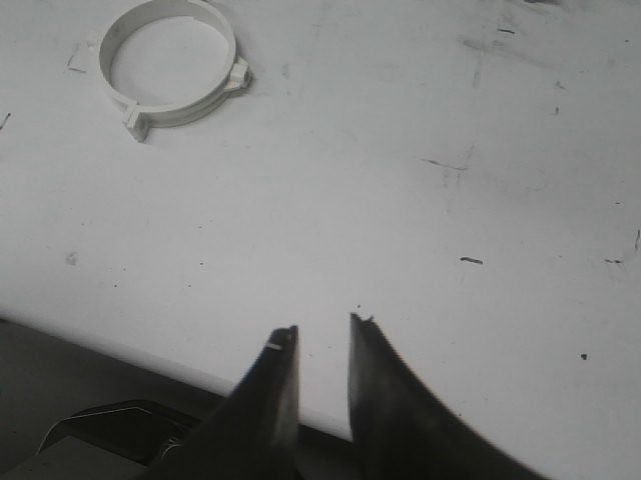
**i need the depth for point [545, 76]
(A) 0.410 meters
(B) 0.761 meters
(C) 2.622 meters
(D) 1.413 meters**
A

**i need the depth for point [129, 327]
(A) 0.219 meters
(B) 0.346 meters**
B

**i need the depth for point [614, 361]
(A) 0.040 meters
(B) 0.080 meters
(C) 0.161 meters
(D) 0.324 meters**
D

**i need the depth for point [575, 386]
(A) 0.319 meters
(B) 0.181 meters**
A

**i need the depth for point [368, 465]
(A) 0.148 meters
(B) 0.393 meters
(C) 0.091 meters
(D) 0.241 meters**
C

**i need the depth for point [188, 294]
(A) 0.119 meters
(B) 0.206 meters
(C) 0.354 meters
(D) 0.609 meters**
C

